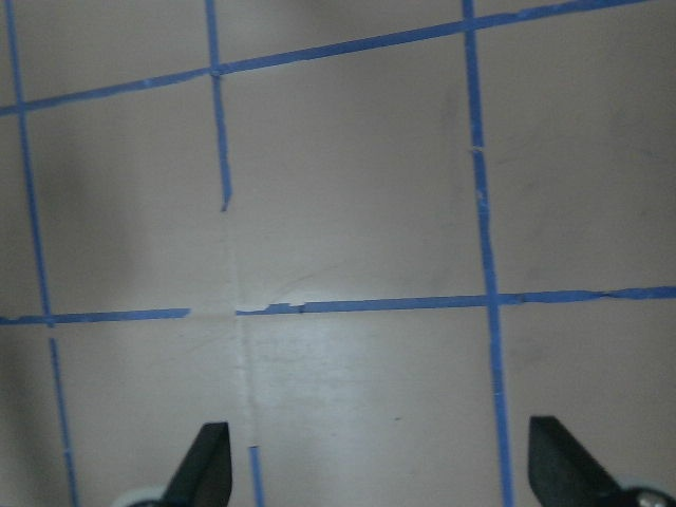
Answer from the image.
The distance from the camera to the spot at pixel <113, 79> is 51.6 centimetres.
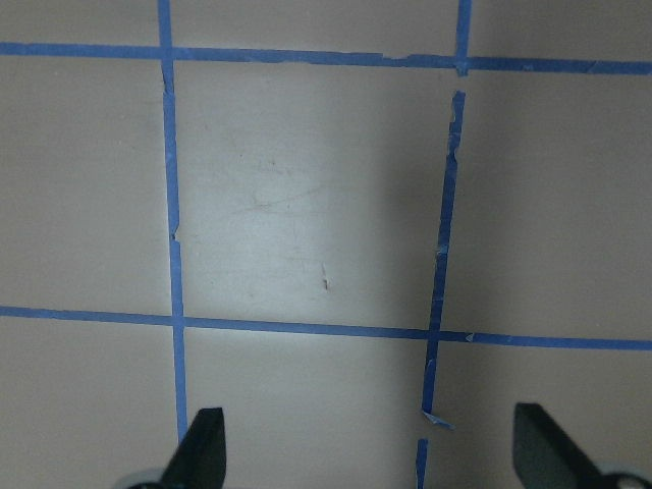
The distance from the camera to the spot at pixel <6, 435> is 49.1 centimetres.
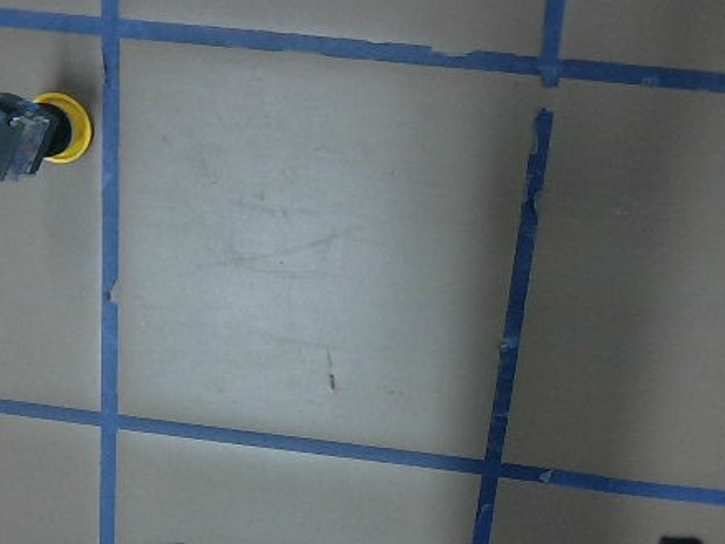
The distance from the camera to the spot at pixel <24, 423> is 48.9 centimetres.
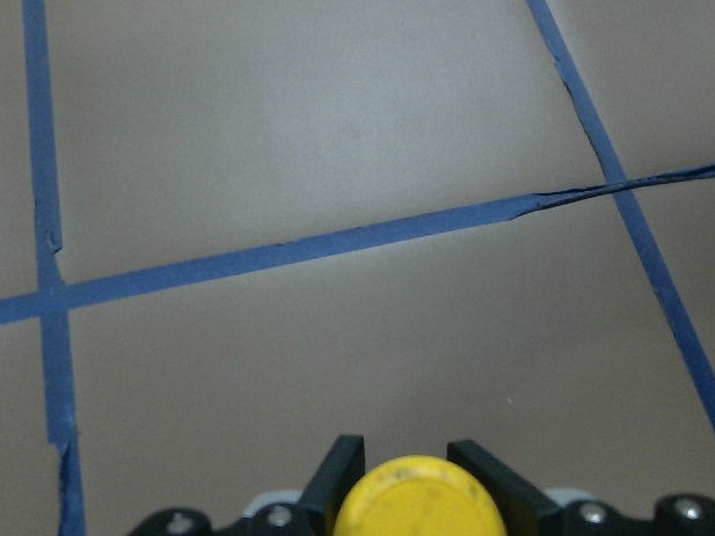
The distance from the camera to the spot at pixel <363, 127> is 24.2 centimetres.
